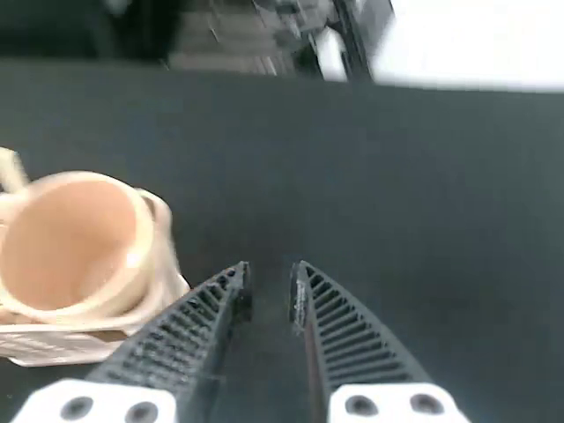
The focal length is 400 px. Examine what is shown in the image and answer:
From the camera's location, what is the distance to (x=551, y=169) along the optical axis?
442 millimetres

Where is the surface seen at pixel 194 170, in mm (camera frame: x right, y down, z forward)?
(-81, -34, 394)

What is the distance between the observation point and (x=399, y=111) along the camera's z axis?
45.2cm

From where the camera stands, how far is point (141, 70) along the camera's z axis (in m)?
0.436

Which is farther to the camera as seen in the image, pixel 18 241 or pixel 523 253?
pixel 523 253

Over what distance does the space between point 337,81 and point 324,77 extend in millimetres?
15

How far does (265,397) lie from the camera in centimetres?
32.1

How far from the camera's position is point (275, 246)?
14.64 inches

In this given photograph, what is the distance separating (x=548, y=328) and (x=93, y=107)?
488 millimetres

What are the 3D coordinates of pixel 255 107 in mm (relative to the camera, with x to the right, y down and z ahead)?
(-24, -105, 433)

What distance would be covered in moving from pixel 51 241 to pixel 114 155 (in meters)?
0.178

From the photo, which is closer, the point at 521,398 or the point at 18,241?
the point at 18,241

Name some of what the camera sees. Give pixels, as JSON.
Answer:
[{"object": "cups", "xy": [70, 242]}]

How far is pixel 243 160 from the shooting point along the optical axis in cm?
40.5

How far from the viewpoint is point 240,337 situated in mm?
336

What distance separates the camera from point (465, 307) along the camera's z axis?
36.9 centimetres

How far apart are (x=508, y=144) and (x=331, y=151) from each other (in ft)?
0.667

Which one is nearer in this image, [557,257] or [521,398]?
[521,398]
